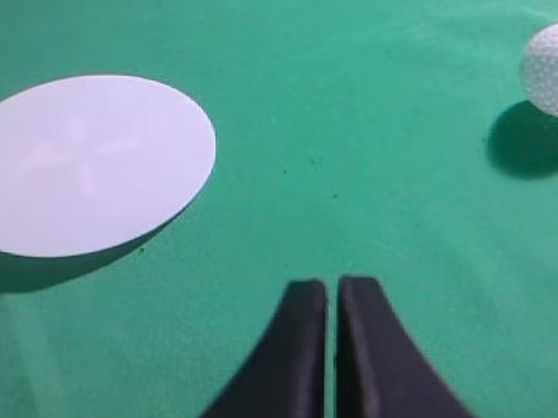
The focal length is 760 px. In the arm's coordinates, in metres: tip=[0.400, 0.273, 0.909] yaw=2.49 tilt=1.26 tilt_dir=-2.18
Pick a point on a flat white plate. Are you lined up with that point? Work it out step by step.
Flat white plate: pixel (75, 164)
Going straight down, the gripper lands: below the image
Offset right in the image ≈ -0.132 m
Offset up in the image ≈ 0.186 m
Image right, in the arm's axes = (cos(yaw), sin(yaw)) = (cos(2.49), sin(2.49)) = (-0.795, 0.606)
Image up, in the arm's axes = (-sin(yaw), cos(yaw)) = (-0.606, -0.795)
Move = offset right × image right + offset up × image up = -0.132 × (-0.795, 0.606) + 0.186 × (-0.606, -0.795) = (-0.008, -0.228) m
Goal = tip + move = (0.400, 0.273) + (-0.008, -0.228) = (0.392, 0.045) m
Length of the move = √((-0.008)² + (-0.228)²) = 0.228 m
Lined up (within 0.02 m)? 0.228 ≥ 0.02, so no
